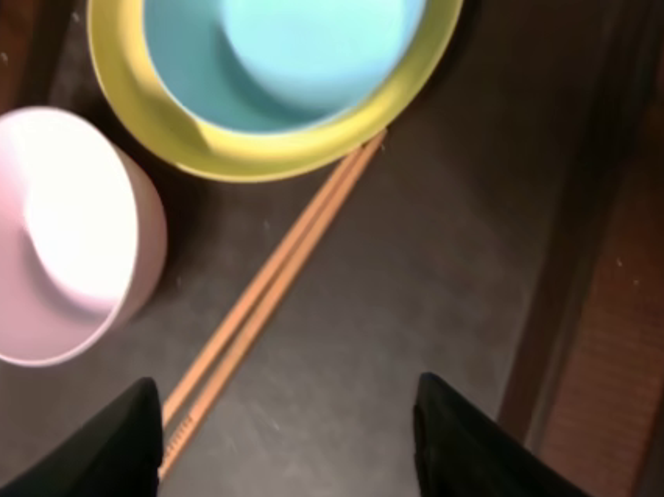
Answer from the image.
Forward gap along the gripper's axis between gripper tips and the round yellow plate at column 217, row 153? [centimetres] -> 17.1 cm.
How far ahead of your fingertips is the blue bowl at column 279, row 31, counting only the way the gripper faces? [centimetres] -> 19.0 cm.
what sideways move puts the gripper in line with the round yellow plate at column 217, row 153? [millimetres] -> Left: 31 mm.
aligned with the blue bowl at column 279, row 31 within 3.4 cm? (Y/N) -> N.
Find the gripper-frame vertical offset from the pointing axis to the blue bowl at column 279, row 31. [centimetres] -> Up: 5.9 cm.
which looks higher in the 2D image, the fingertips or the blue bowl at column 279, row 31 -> The blue bowl at column 279, row 31.
